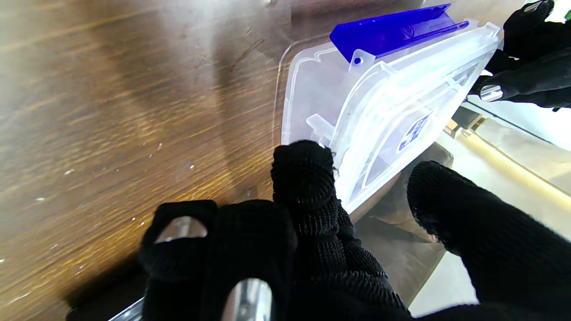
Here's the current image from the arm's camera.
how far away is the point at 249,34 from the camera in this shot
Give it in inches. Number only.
5.1
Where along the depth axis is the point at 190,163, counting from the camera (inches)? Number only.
6.2
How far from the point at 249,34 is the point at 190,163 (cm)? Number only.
8.6
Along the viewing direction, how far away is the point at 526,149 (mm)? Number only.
756
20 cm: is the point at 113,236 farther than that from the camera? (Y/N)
N.
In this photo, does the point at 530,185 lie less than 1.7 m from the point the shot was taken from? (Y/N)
Y.
